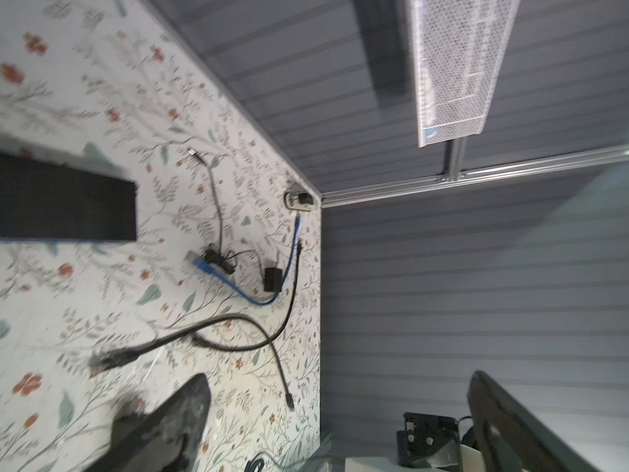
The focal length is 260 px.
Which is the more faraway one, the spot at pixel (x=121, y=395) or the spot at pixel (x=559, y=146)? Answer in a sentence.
The spot at pixel (x=559, y=146), it's more distant.
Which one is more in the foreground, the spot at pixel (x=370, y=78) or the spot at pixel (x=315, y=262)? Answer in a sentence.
The spot at pixel (x=370, y=78) is nearer the lens.
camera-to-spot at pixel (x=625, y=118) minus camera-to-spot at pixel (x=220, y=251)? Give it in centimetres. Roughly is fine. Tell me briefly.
By about 10 cm.
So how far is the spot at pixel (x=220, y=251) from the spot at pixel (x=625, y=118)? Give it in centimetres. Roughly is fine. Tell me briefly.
Roughly 96 cm.
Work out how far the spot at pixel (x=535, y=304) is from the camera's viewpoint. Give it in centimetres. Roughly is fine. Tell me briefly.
67 cm.
